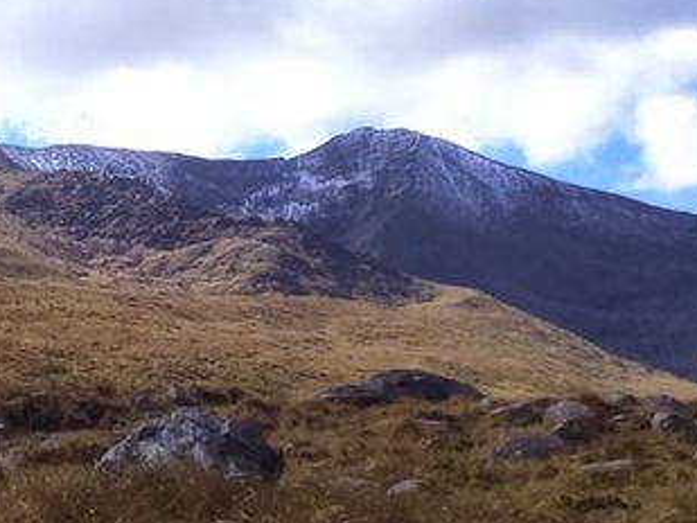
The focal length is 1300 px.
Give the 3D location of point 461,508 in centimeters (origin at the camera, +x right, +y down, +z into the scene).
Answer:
(116, 267, 1423)

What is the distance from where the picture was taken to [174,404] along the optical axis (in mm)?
38602

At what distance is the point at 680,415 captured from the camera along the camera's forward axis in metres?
26.2

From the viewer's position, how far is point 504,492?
58.9 feet

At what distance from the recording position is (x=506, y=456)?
2194cm

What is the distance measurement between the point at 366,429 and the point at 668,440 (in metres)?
6.65

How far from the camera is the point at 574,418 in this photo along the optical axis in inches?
989

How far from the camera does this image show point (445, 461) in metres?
21.4

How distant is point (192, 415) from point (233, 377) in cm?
4072

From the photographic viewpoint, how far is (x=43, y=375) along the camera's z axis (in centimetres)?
5108

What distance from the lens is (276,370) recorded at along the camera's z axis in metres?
68.1

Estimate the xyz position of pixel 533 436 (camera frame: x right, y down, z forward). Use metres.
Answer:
(3.09, 3.04, 23.05)

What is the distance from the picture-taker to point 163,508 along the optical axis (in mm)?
11622

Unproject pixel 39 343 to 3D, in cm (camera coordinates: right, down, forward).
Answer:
(-1536, 412, 6282)

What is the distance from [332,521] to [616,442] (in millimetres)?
12339

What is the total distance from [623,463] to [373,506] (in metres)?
8.75

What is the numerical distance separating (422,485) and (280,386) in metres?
39.1
